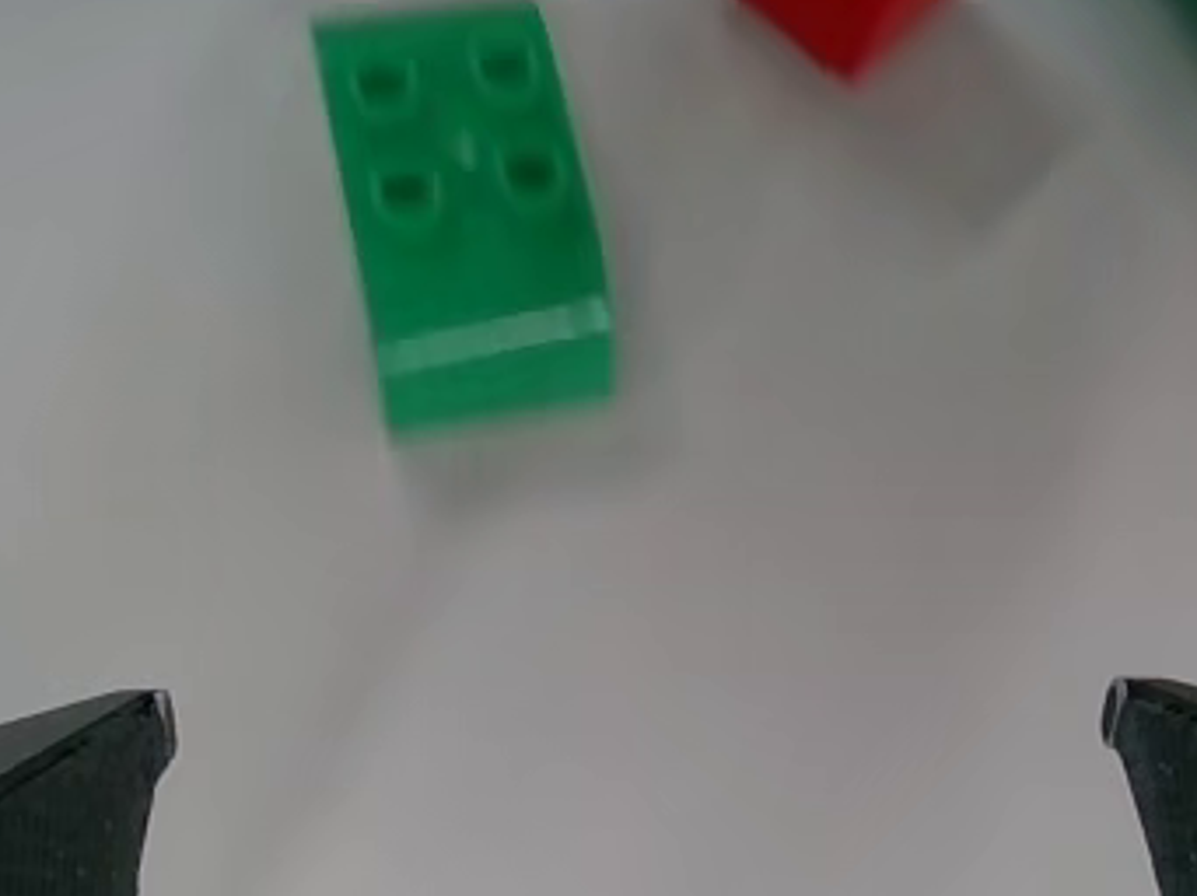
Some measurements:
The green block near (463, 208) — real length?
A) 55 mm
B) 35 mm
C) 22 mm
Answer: A
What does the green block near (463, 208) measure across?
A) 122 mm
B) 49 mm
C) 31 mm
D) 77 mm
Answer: C
